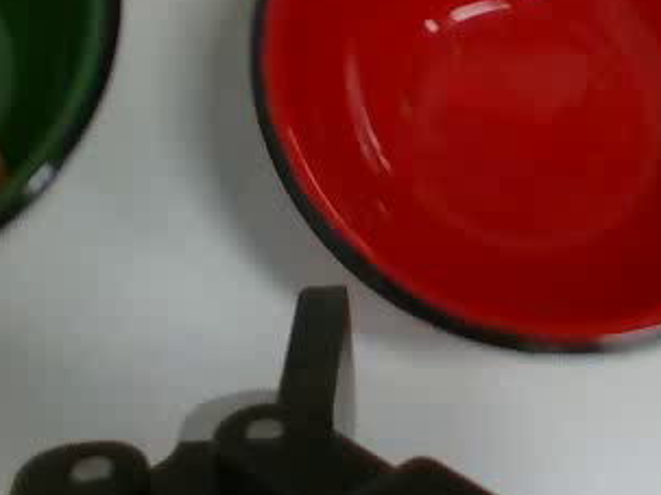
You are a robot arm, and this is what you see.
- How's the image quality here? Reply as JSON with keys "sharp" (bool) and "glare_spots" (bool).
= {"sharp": false, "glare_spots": true}
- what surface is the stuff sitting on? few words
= plain whitish surface
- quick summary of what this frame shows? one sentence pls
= A close-up from above of a shiny red bowl with a dark rim, part of a green bowl at the left edge, and a dark gripper at the bottom, over a whitish surface.
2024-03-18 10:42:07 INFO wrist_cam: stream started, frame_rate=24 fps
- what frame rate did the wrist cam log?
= The wrist cam logged a frame rate of 24 fps.
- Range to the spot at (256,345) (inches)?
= 14.0
